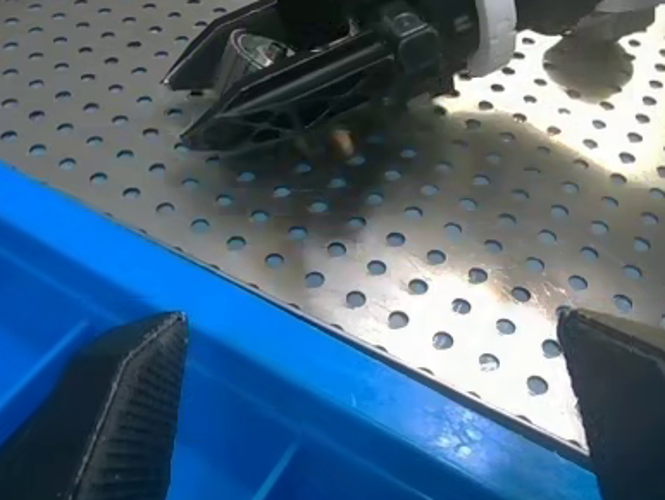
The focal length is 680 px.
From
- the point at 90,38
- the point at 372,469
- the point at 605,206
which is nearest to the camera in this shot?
the point at 372,469

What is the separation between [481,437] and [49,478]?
0.261ft

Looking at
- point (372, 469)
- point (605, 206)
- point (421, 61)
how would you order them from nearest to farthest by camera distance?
1. point (372, 469)
2. point (421, 61)
3. point (605, 206)

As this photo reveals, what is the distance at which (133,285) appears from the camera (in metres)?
0.137

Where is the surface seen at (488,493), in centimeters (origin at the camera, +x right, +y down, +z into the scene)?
(2.7, 4.2, 11.5)

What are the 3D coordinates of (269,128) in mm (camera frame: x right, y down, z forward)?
(-22, -42, 238)

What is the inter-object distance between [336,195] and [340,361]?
12.6 centimetres

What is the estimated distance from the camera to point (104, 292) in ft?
0.467

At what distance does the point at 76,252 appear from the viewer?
142 millimetres

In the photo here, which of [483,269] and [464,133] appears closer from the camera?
[483,269]

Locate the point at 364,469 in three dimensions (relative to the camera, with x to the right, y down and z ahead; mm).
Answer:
(6, 43, 130)

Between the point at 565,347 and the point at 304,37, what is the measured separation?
200mm

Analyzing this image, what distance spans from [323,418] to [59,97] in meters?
0.213

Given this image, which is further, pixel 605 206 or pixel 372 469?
pixel 605 206

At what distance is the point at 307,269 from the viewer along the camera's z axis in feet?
0.730

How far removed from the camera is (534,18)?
25.3cm

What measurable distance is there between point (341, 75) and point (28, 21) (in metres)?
0.183

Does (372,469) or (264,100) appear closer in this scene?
(372,469)

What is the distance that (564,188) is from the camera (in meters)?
0.260

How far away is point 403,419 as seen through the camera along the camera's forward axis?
0.121 m

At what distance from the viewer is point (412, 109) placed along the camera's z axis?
0.951 feet

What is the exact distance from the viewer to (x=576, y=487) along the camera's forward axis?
0.115 m
